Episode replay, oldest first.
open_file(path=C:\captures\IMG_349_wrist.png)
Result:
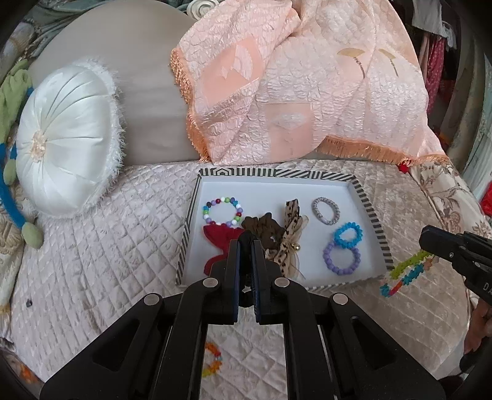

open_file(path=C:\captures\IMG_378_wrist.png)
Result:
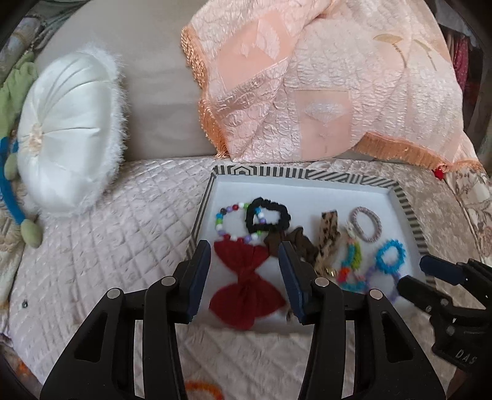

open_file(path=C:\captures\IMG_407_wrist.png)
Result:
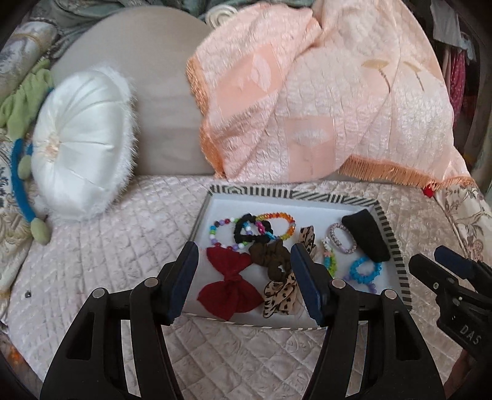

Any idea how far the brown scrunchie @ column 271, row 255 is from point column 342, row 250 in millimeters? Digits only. 125
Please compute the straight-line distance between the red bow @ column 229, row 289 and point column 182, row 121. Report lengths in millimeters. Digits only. 357
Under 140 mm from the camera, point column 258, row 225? No.
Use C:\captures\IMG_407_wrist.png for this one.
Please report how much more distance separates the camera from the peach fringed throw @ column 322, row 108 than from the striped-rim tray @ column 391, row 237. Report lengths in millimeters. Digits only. 63
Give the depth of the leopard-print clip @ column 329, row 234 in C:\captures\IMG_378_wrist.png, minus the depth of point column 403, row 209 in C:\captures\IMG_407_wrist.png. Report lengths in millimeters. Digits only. -121
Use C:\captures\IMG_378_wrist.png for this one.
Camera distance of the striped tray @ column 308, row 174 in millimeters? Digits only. 284
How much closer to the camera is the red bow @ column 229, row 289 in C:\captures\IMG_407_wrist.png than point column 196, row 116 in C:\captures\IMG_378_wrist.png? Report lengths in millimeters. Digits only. 130
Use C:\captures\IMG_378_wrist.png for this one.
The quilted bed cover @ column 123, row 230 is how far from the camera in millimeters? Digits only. 264
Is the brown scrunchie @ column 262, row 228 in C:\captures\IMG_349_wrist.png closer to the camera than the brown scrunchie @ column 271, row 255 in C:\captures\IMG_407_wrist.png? No.
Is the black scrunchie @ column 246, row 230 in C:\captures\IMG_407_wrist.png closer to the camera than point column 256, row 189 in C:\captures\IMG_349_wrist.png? Yes.
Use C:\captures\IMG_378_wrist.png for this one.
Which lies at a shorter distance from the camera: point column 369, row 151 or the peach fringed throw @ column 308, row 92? peach fringed throw @ column 308, row 92
